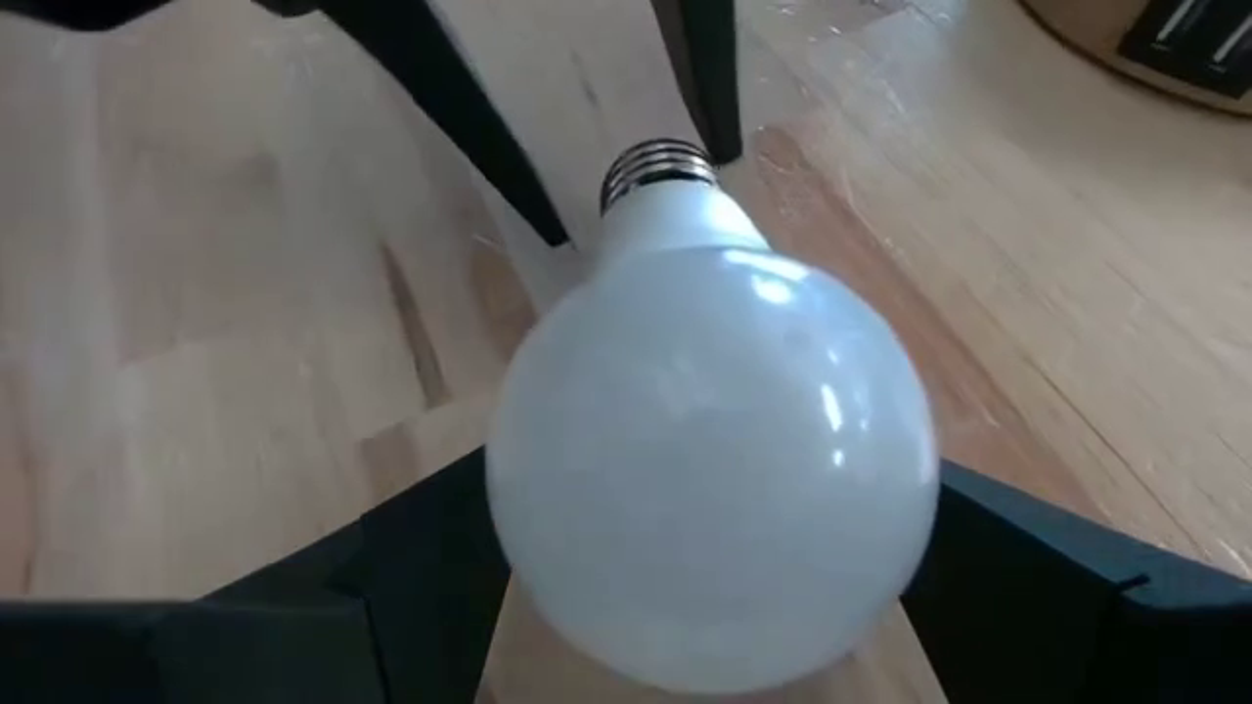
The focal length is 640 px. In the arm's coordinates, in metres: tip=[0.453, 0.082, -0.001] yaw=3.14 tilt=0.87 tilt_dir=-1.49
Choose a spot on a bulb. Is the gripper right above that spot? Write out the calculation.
Bulb: at (715, 460)
Spot straight below the gripper: (699, 460)
Gap right in the image ≈ 0.001 m
Gap up in the image ≈ -0.015 m
Image right, in the arm's axes = (cos(yaw), sin(yaw)) = (cos(3.14), sin(3.14)) = (-1.000, 0.002)
Image up, in the arm's axes = (-sin(yaw), cos(yaw)) = (-0.002, -1.000)
Move = gap right × image right + gap up × image up = 0.001 × (-1.000, 0.002) + (-0.015) × (-0.002, -1.000) = (-0.001, 0.015) m
Goal = tip + move = (0.453, 0.082) + (-0.001, 0.015) = (0.452, 0.097) m
Length of the move = √((-0.001)² + 0.015²) = 0.015 m
Lined up (within 0.02 m)? 0.015 < 0.02, so yes
